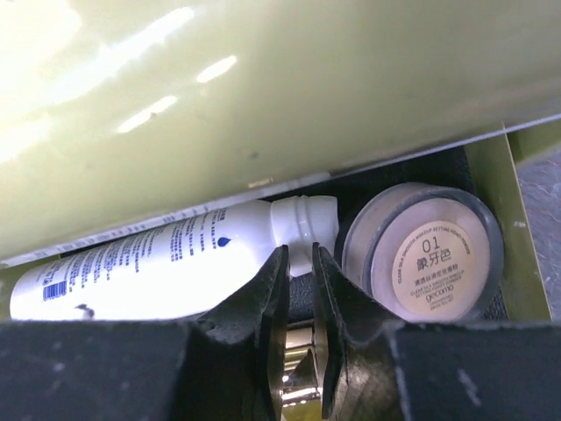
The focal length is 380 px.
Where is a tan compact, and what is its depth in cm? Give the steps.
Position in the image: (422, 253)
Edge pixels: (344, 242), (502, 264)
Size in pixels = sqrt((502 - 344)**2 + (264 - 242)**2) = 160 px
True size ~ 6.4 cm
Depth = focal length * true size / size in pixels = 380 * 6.4 / 160 = 15.2 cm
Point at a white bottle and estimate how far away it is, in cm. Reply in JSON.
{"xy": [162, 274], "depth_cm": 15.6}
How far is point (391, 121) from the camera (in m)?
0.08
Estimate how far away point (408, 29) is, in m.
0.06
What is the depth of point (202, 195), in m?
0.10
